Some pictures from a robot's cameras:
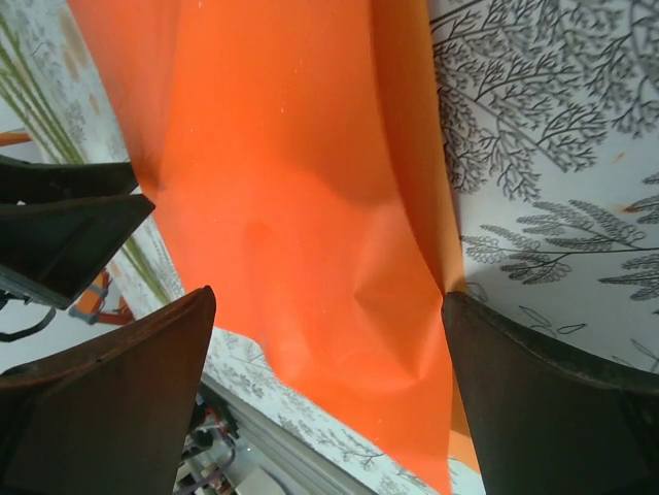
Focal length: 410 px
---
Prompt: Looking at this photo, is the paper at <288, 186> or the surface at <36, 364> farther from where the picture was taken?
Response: The paper at <288, 186>

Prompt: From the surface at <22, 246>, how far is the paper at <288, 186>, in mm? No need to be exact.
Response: 164 millimetres

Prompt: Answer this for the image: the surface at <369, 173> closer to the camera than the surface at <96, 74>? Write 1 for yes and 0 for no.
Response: 1

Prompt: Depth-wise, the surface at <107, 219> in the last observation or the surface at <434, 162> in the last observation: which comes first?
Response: The surface at <434, 162> in the last observation

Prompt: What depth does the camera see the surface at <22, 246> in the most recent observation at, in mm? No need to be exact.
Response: 228 millimetres

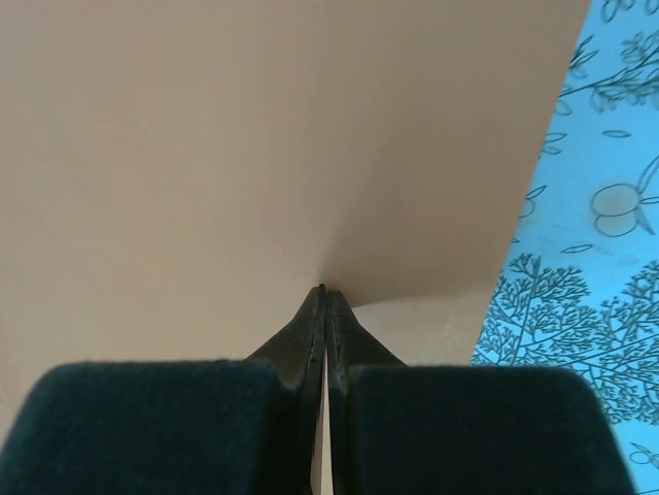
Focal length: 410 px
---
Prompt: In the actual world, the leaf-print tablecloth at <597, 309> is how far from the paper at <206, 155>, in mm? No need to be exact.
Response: 136 millimetres

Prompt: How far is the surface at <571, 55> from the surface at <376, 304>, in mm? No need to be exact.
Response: 93 millimetres

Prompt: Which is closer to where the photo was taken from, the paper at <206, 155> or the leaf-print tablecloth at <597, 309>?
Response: The leaf-print tablecloth

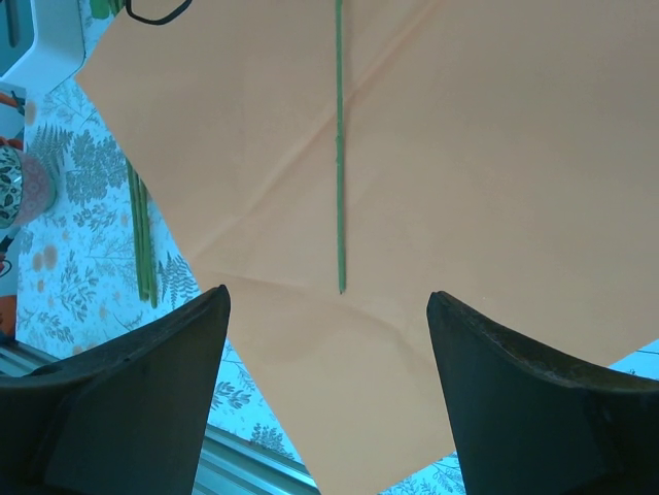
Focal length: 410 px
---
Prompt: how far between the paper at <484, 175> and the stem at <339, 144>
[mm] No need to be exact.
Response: 127 millimetres

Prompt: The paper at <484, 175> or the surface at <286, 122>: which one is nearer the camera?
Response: The paper at <484, 175>

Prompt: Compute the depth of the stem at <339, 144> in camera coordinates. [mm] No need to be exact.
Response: 356 millimetres

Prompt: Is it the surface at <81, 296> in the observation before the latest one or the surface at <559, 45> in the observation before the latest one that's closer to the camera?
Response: The surface at <559, 45> in the observation before the latest one

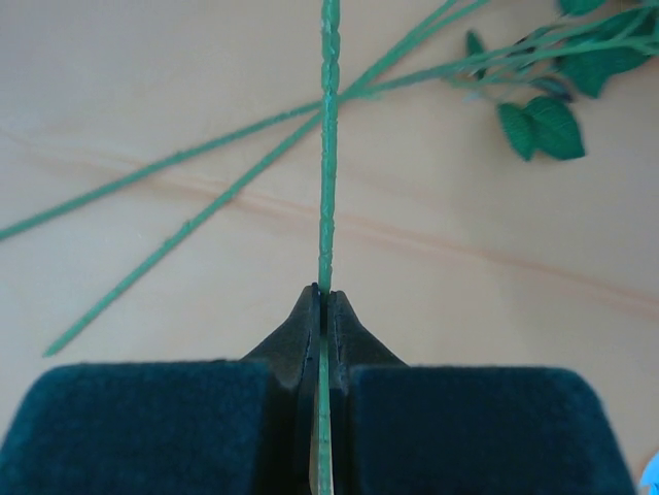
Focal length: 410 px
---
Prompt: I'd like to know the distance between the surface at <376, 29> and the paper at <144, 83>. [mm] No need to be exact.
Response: 148 millimetres

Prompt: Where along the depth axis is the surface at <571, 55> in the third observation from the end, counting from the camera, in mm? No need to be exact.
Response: 97 millimetres

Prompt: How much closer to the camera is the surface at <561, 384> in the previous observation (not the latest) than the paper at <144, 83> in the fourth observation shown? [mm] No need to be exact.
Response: 186 millimetres

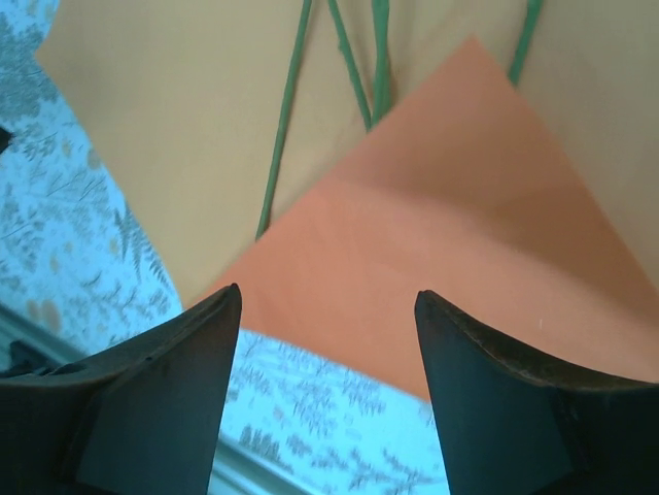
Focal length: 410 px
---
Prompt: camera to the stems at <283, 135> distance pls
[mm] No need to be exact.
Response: 256 millimetres

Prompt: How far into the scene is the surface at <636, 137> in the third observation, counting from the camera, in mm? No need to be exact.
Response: 251 millimetres

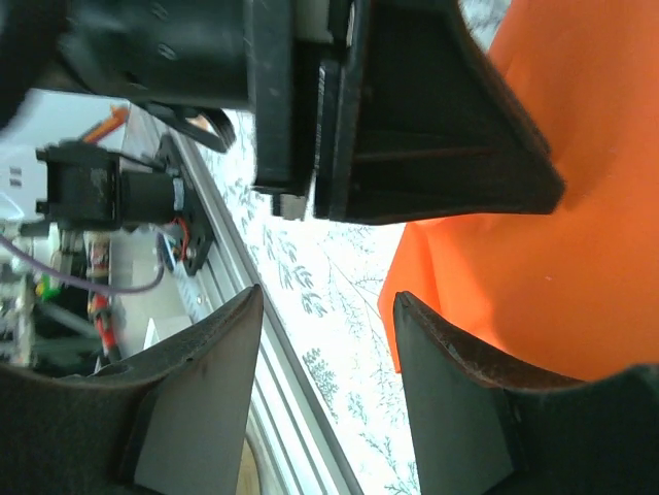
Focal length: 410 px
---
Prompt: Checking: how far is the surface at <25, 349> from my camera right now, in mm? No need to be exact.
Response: 2886 millimetres

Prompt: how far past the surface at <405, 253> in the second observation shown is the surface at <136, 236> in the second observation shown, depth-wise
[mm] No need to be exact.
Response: 36 millimetres

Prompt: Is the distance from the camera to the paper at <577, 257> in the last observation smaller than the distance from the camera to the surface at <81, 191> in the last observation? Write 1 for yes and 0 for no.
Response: 1

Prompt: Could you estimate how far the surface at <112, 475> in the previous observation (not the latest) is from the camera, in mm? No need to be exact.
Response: 69 millimetres

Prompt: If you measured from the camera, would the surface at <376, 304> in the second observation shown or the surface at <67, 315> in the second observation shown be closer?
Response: The surface at <376, 304> in the second observation shown

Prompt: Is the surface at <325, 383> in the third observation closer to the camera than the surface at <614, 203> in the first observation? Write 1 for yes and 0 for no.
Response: 0

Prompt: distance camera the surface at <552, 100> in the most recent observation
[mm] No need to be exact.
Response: 158 millimetres

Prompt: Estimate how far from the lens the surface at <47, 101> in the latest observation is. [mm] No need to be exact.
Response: 630 millimetres

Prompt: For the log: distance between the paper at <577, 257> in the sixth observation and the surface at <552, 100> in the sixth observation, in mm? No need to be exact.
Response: 62 millimetres

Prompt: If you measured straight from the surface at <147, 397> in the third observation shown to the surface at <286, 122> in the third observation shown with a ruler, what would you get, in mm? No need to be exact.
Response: 335 millimetres

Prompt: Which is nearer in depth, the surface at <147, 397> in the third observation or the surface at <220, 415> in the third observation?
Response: The surface at <147, 397> in the third observation

